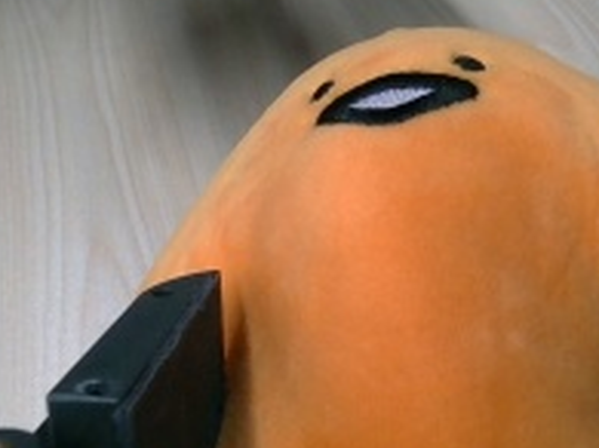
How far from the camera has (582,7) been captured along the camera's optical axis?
270 mm

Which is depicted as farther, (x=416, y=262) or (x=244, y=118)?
(x=244, y=118)

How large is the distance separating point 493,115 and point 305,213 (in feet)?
0.12

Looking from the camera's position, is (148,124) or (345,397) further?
(148,124)

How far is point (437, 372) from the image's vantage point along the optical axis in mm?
90

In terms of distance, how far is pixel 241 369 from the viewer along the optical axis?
0.338 feet

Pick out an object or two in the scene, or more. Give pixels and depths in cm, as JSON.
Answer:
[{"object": "orange plush", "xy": [434, 210], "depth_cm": 9.8}]

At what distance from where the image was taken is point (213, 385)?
9.5 centimetres

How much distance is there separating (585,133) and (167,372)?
3.30 inches

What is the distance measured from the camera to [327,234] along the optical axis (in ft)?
0.33

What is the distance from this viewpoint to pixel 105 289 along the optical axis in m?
0.21

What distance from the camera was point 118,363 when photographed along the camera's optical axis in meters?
0.07

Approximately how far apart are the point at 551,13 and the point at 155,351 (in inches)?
9.83

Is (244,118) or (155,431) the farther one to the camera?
(244,118)

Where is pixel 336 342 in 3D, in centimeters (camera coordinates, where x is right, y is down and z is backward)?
(0.5, 1.7, -9.4)

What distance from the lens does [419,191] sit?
10.0 centimetres

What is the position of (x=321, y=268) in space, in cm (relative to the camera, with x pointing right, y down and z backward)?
(0.3, 0.7, -9.8)

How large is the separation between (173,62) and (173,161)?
0.06 meters
